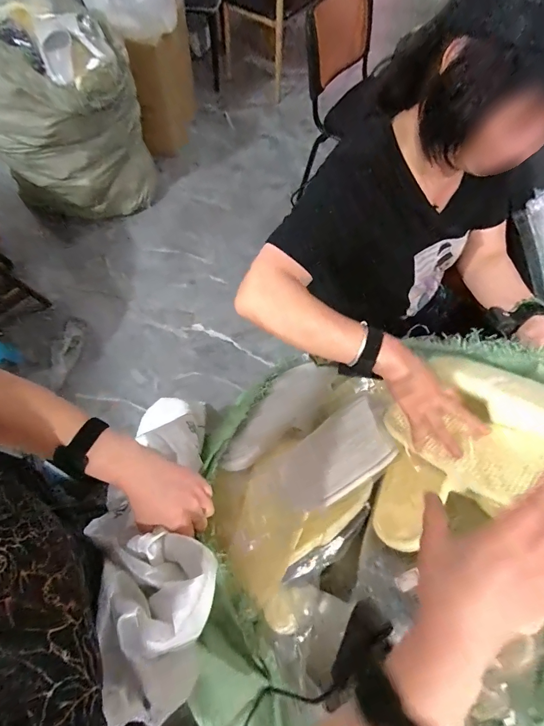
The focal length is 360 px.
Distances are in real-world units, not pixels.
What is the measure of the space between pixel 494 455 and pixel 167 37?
1.797 meters

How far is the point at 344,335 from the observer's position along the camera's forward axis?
532mm

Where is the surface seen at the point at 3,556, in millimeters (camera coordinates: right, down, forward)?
(-177, 127, 233)

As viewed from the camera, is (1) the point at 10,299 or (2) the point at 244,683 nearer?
(2) the point at 244,683

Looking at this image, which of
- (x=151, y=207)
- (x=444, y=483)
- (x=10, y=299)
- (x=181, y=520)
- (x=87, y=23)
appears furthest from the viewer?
(x=151, y=207)

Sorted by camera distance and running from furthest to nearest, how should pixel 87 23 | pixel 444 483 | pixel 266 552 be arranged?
1. pixel 87 23
2. pixel 444 483
3. pixel 266 552

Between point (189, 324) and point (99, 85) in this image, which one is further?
point (189, 324)

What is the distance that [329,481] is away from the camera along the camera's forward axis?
0.515 meters

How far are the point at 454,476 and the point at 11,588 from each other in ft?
1.762

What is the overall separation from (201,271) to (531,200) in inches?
49.08

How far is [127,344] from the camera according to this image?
1608 mm

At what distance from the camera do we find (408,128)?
0.580m

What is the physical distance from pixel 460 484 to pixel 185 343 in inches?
51.12

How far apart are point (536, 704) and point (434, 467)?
29.1 centimetres

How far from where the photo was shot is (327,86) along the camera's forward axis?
1.636m

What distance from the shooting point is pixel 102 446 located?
40.8 centimetres

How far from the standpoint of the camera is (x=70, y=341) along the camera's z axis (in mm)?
1558

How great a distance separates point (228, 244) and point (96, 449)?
1708 mm

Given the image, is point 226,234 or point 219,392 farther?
point 226,234

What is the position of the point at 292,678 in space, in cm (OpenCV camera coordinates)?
(2.3, 37.5, 43.5)

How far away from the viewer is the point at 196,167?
185.6cm

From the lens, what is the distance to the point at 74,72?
1140 mm

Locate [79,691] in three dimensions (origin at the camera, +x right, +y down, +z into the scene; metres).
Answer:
(-0.122, 0.208, 0.227)
